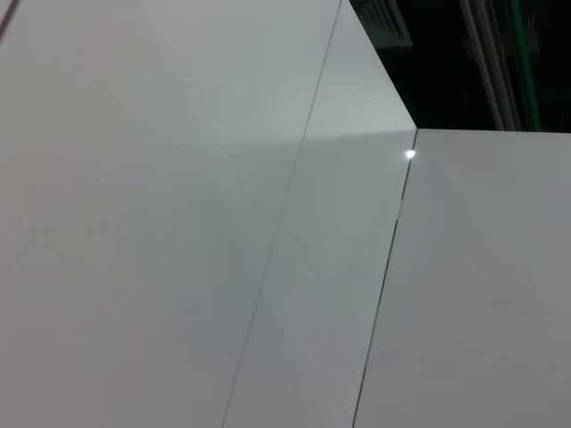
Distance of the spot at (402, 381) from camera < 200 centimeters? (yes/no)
Yes
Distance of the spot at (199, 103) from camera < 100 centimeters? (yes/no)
Yes
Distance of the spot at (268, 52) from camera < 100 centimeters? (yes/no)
Yes
